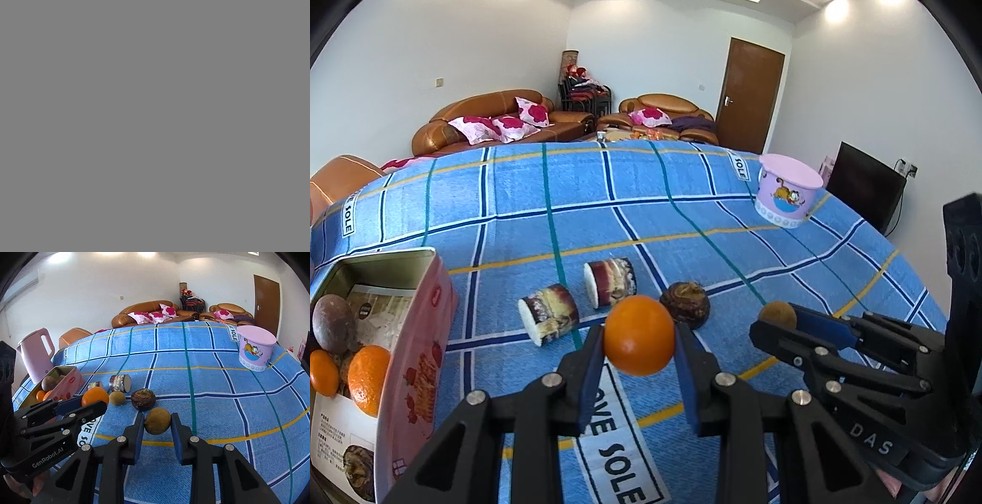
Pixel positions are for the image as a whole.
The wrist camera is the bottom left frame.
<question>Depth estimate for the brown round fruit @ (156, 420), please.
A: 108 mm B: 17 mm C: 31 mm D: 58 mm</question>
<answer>A: 108 mm</answer>
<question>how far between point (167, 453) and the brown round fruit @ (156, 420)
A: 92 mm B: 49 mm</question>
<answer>B: 49 mm</answer>
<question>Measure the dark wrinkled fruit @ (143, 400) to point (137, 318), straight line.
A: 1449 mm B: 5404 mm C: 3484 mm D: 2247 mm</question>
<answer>D: 2247 mm</answer>
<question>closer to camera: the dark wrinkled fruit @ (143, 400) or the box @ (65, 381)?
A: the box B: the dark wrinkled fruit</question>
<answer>B: the dark wrinkled fruit</answer>
